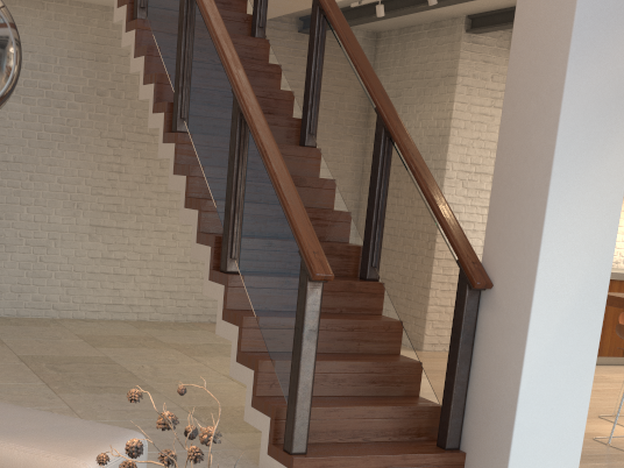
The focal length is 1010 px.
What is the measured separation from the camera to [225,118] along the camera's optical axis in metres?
5.90

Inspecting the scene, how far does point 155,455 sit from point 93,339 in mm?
3702

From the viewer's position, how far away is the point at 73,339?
8.56 metres

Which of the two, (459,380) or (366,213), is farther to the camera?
(366,213)

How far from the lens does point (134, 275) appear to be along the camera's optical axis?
32.9 feet

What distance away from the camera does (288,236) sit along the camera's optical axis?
5061 millimetres

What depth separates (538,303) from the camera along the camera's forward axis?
15.9 feet

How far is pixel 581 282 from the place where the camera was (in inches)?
195

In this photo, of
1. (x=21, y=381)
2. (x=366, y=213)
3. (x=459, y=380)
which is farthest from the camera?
(x=21, y=381)

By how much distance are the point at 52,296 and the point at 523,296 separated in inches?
233

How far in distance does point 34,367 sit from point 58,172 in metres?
2.89

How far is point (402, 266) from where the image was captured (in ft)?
19.0

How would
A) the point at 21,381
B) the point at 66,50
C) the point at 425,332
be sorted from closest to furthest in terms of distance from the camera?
1. the point at 425,332
2. the point at 21,381
3. the point at 66,50

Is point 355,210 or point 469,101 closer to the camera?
point 355,210

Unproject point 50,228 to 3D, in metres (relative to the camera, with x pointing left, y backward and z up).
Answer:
(2.45, -9.62, 0.05)

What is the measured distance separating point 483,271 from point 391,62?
19.1ft

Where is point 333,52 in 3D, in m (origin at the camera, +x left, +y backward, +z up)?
(-0.13, -6.74, 1.11)

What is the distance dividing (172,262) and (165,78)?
3.52 m

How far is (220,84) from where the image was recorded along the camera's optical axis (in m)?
5.99

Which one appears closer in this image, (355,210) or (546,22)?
(546,22)

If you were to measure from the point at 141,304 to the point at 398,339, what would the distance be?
15.7 feet

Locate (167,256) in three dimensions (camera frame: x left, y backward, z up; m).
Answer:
(1.43, -10.15, -0.23)

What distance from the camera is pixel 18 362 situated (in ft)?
23.9
